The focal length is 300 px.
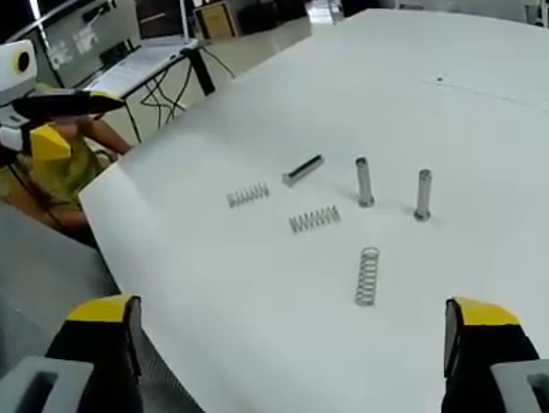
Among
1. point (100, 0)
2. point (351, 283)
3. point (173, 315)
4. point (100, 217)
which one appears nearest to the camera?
point (351, 283)

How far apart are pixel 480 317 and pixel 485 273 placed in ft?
0.57

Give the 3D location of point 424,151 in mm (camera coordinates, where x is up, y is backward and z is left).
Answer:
(66, -339, -189)

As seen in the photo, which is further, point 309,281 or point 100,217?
point 100,217

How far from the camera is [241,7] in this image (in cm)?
435.4

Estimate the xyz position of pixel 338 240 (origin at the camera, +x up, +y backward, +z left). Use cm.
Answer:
(-3.4, -29.2, -6.3)

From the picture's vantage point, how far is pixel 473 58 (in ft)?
1.57

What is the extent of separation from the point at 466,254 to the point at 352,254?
10.9 centimetres

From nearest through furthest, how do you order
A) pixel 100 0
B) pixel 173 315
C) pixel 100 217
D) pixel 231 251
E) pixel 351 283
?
1. pixel 351 283
2. pixel 173 315
3. pixel 231 251
4. pixel 100 217
5. pixel 100 0

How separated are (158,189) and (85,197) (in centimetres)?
20.1

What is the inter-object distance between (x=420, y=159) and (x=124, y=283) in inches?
15.47

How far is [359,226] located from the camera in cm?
29.6

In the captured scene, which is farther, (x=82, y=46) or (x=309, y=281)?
(x=82, y=46)

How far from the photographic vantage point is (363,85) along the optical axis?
1.656 ft

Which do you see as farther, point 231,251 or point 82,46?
point 82,46

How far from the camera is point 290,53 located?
2.491 feet

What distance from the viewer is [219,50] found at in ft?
13.56

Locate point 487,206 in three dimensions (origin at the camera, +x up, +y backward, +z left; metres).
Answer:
(-0.006, -0.256, -0.219)

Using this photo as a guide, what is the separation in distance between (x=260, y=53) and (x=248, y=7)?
1.79 m

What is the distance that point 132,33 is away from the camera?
4626 millimetres

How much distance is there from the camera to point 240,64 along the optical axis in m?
3.23

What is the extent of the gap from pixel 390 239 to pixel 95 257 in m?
0.40

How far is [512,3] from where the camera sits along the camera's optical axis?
2.162ft
